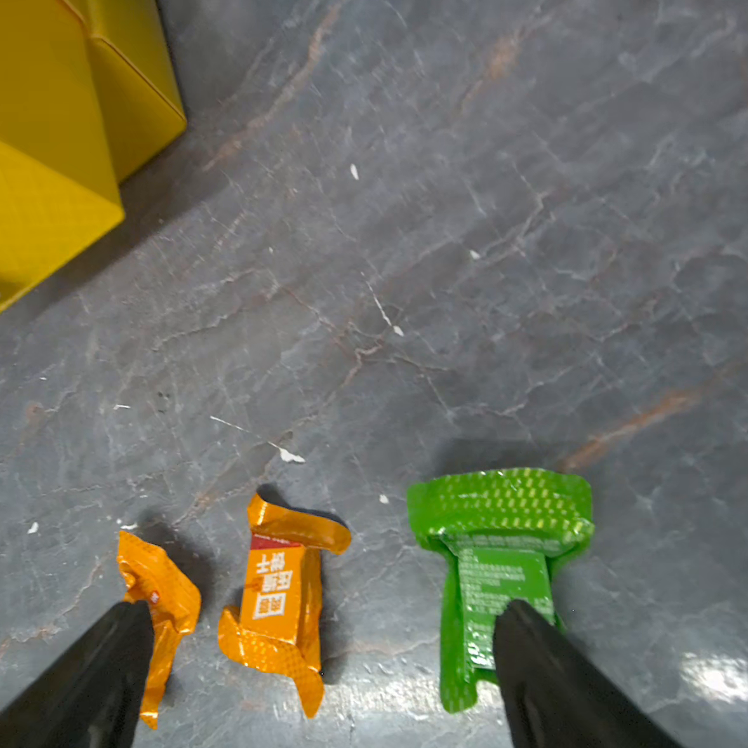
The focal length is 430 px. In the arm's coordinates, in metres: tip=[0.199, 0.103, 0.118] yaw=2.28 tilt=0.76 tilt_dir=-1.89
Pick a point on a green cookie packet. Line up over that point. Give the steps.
Green cookie packet: pixel (508, 525)
Going straight down, the gripper lands at: (424, 544)
Error right in the picture ≈ 0.034 m
Error up in the picture ≈ 0.010 m
Picture right, in the arm's axes = (cos(yaw), sin(yaw)) = (cos(2.28), sin(2.28)) = (-0.651, 0.759)
Picture up, in the arm's axes = (-sin(yaw), cos(yaw)) = (-0.759, -0.651)
Move = error right × picture right + error up × picture up = 0.034 × (-0.651, 0.759) + 0.010 × (-0.759, -0.651) = (-0.030, 0.019) m
Target = tip + move = (0.199, 0.103) + (-0.030, 0.019) = (0.169, 0.122) m
Distance to move = √((-0.030)² + 0.019²) = 0.036 m
Lined up to begin with (within 0.02 m)? 0.036 ≥ 0.02, so no
